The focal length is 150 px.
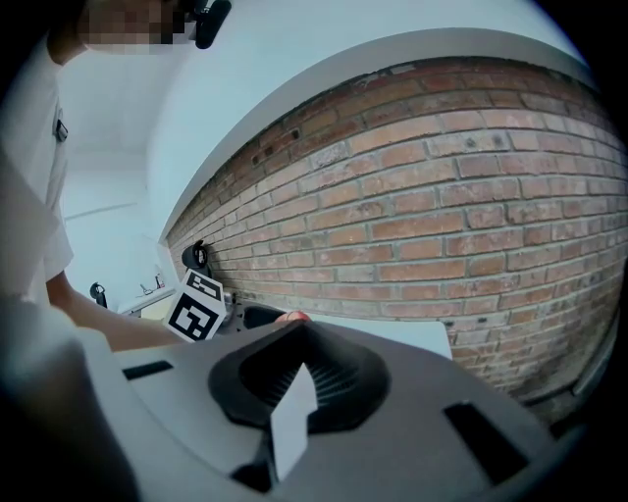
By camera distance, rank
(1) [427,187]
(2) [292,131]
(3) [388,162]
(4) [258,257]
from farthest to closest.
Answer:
(4) [258,257]
(2) [292,131]
(3) [388,162]
(1) [427,187]

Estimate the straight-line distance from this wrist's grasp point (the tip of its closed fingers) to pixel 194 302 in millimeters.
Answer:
137

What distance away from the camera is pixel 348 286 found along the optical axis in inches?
17.51

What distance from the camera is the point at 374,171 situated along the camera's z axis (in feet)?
1.08

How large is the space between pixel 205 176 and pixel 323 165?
575mm

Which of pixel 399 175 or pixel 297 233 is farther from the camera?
pixel 297 233

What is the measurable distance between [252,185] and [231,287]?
62.9 cm

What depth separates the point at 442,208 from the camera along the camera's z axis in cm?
27.2

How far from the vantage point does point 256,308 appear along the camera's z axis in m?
0.26

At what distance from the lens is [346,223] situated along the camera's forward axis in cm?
40.0

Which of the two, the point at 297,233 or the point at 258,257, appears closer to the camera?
the point at 297,233

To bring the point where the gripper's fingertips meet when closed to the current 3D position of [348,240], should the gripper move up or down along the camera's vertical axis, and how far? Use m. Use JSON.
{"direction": "up", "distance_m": 0.079}

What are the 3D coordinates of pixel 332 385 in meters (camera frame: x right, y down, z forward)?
(0.014, 0.085, 0.074)

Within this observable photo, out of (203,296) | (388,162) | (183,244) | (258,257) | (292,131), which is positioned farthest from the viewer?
(183,244)

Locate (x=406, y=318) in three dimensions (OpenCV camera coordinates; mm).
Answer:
(284, 201, 371)

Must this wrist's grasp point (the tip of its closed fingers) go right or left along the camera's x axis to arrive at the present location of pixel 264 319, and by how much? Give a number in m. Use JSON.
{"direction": "left", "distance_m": 0.081}

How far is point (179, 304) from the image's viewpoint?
5.46 inches

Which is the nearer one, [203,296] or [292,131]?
[203,296]

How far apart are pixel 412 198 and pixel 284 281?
512 mm

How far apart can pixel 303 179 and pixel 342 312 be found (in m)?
0.45

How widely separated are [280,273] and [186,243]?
1.15m

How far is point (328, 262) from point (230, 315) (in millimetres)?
322

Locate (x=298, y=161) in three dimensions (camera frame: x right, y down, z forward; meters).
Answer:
(-0.036, -0.276, 0.421)

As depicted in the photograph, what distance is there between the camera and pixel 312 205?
1.436 ft

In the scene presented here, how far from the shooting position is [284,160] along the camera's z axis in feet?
1.46

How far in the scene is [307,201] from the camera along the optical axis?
0.44 metres

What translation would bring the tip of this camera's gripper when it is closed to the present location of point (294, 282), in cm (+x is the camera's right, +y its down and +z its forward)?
(-5.2, 7.2, 44.7)
